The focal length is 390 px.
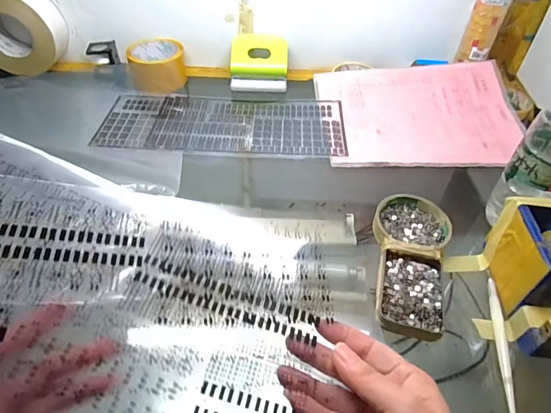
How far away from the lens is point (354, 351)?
0.933 feet

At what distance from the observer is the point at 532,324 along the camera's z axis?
1.149 ft

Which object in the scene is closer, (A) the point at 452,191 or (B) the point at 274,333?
(B) the point at 274,333

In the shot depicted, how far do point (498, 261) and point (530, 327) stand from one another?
7.6 cm

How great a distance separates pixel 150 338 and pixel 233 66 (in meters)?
0.52

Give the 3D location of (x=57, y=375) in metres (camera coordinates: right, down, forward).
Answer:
(-0.126, 0.097, 0.229)

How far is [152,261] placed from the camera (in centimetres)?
28.1

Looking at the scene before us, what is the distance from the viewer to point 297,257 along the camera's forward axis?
1.042 feet

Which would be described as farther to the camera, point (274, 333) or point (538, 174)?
point (538, 174)

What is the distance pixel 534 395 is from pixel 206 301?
0.47m

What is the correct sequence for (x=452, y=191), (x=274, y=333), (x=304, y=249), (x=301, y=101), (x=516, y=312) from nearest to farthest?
(x=274, y=333) → (x=304, y=249) → (x=516, y=312) → (x=301, y=101) → (x=452, y=191)

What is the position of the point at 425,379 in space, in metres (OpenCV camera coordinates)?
(0.098, 0.113, 0.260)

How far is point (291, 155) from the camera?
552 mm

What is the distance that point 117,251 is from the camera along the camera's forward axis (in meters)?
0.27

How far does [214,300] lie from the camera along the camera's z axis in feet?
0.92

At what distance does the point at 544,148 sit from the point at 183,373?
441 millimetres

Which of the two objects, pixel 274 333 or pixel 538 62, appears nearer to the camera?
pixel 274 333

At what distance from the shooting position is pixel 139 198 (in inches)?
11.87

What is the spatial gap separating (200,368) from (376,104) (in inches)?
20.43

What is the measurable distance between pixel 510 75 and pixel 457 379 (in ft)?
1.88

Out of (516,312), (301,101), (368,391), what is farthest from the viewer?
(301,101)

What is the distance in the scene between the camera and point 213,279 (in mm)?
289

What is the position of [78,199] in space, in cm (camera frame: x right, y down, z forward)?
(-14.4, -0.5, 28.2)
